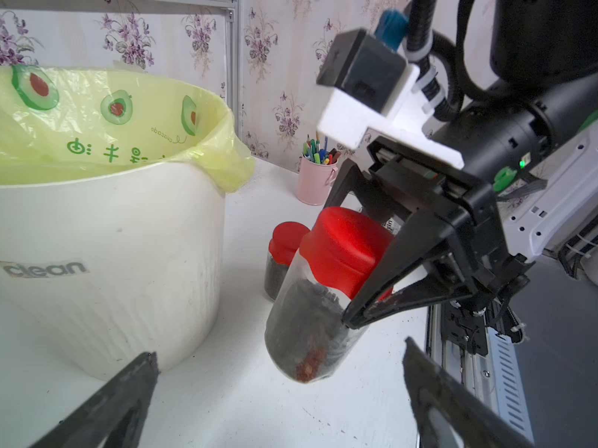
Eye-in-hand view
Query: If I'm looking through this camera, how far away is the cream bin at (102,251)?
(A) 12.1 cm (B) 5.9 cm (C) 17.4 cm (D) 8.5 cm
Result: (C)
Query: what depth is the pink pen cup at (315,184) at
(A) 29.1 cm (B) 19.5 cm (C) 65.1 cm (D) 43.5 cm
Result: (C)
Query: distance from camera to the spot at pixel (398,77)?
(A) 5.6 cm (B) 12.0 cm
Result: (B)
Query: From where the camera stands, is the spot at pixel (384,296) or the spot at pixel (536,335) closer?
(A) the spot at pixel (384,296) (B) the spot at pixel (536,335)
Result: (A)
